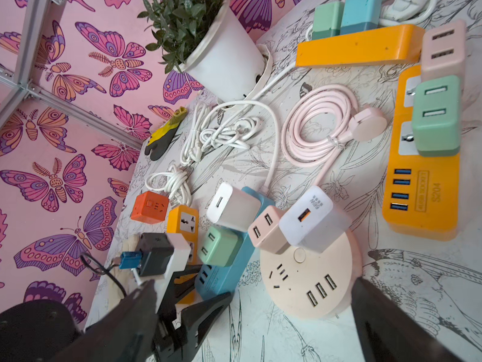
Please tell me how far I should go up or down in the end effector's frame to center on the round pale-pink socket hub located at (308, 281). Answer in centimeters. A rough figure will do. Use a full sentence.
The gripper's vertical error to the round pale-pink socket hub located at (308, 281), expressed in its own frame, is 9 centimeters down.
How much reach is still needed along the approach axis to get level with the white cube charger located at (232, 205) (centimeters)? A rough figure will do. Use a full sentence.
Looking down the gripper's axis, the fingertips are behind the white cube charger located at (232, 205) by 14 centimeters.
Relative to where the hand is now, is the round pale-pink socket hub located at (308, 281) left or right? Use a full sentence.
To reach the round pale-pink socket hub located at (308, 281), the hand has to go right.
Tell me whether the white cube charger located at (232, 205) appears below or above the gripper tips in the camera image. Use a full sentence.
In the camera image, the white cube charger located at (232, 205) is above the gripper tips.
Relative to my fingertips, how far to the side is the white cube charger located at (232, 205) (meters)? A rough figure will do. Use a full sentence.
Seen from the wrist camera, the white cube charger located at (232, 205) is offset from the fingertips by 0.03 meters to the left.
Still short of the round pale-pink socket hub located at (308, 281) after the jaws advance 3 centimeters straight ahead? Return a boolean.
true
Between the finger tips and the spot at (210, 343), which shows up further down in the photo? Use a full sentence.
The spot at (210, 343) is further down in the photo.
